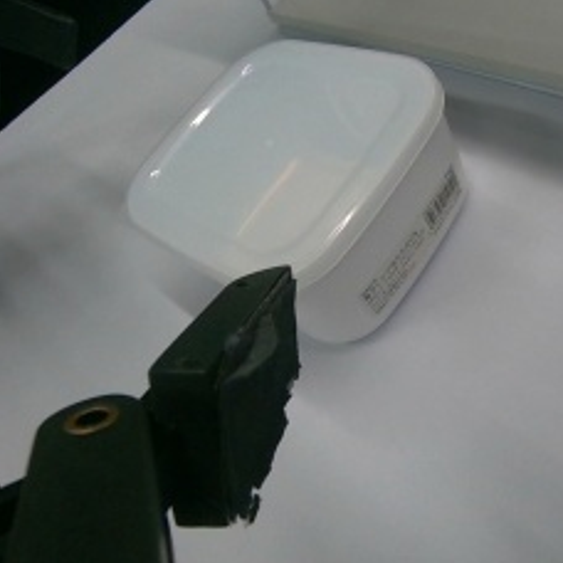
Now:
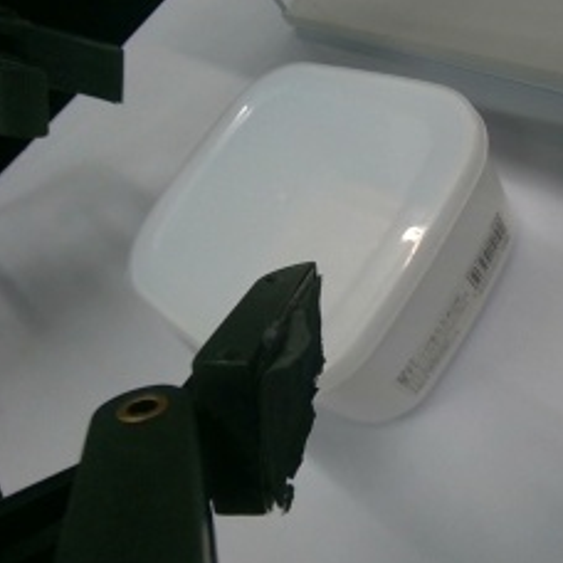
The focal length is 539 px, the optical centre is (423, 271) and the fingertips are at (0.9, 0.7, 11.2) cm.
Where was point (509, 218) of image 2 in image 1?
[461, 174]
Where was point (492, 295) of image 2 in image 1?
[445, 241]
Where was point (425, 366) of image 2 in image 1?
[386, 289]
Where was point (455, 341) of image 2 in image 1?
[413, 272]
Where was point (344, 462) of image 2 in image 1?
[311, 383]
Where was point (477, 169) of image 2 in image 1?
[432, 124]
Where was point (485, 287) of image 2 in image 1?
[439, 228]
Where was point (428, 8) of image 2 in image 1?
[398, 10]
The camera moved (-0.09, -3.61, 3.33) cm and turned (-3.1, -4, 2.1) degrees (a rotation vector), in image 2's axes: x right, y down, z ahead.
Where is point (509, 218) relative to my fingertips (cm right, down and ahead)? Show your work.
Match in image 1: (461, 174)
Lens distortion: small
With the camera's turn undone = (461, 174) rotated by (3.1, 4, -2.1) degrees = (496, 141)
Parallax in y = 141 - 218 = -77 px
Pixels from centre = 141 - 271 = -130 px
Depth = (focal length * move down - pixels from centre * move ahead) / parallax = (539 * (-3.61) - (-130) * 3.33) / (-77) = (-1945.79 - (-432.9)) / (-77) = -1512.89 / (-77) = 19.6 cm
Right of the camera = (x - centre x) * depth / focal length = (509 - 423) * 19.6 / 539 = 3.1 cm
Down from the camera = (y - centre y) * depth / focal length = (218 - 271) * 19.6 / 539 = -1.9 cm
From the fingertips = (right, down, depth) - fingertips = (3.1, -1.9, 19.6) - (0.9, 0.7, 11.2) = (2.2, -2.6, 8.4) cm
If I closed now, would that point be between the fingertips? no
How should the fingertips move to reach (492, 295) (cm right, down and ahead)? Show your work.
Match in image 1: (445, 241)
Lens distortion: small
With the camera's turn undone = (445, 241) rotated by (3.1, 4, -2.1) degrees = (481, 210)
Parallax in y = 210 - 295 = -85 px
Pixels from centre = 210 - 271 = -61 px
Depth = (focal length * move down - pixels from centre * move ahead) / parallax = (539 * (-3.61) - (-61) * 3.33) / (-85) = (-1945.79 - (-203.13)) / (-85) = -1742.66 / (-85) = 20.5 cm
Right of the camera = (x - centre x) * depth / focal length = (492 - 423) * 20.5 / 539 = 2.6 cm
Down from the camera = (y - centre y) * depth / focal length = (295 - 271) * 20.5 / 539 = 0.9 cm
From the fingertips = (right, down, depth) - fingertips = (2.6, 0.9, 20.5) - (0.9, 0.7, 11.2) = (1.7, 0.2, 9.3) cm
If I closed now, would that point be between the fingertips? no
